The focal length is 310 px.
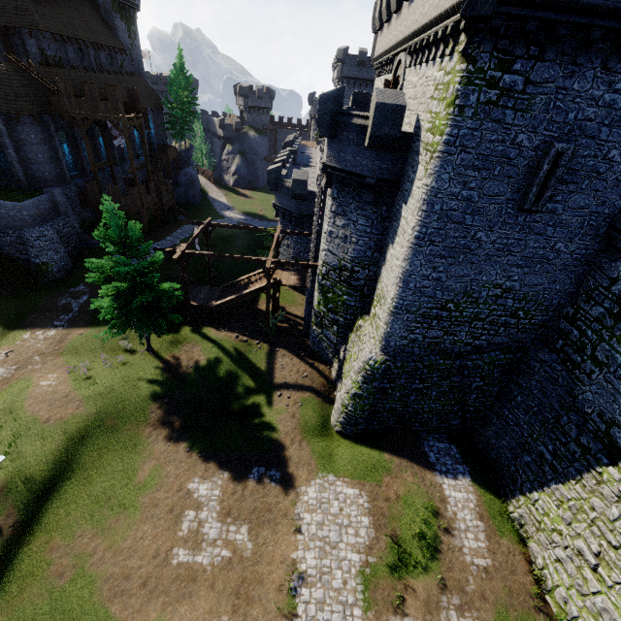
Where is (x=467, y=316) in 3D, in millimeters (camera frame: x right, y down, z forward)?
(7807, 314, 15469)

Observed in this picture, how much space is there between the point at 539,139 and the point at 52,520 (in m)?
25.7

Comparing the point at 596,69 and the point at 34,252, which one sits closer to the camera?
the point at 596,69

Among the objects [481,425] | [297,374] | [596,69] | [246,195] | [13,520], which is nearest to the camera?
[596,69]

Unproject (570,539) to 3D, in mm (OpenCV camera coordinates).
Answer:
(10763, 9475, 12875)

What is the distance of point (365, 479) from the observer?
651 inches

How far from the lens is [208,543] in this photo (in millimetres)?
14055

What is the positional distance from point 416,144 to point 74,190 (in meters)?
33.0

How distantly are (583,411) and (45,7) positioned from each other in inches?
2114

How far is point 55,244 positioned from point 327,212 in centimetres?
2464

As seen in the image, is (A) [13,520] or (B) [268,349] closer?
(A) [13,520]

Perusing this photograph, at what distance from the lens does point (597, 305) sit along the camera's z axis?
13367 mm

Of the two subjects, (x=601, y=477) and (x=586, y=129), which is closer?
(x=586, y=129)

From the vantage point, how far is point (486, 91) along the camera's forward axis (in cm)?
1029

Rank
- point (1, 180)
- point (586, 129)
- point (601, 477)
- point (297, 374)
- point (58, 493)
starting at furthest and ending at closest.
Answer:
point (1, 180) > point (297, 374) > point (58, 493) > point (601, 477) > point (586, 129)

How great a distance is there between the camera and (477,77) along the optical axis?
1009cm

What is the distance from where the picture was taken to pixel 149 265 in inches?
752

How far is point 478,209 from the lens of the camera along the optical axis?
12461mm

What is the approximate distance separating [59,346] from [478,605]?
94.6 ft

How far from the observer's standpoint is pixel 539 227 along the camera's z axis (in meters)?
12.8

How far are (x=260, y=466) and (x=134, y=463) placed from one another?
6859mm

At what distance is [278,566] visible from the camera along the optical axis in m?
13.4

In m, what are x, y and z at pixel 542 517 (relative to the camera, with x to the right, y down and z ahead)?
(10.52, 9.38, 14.06)
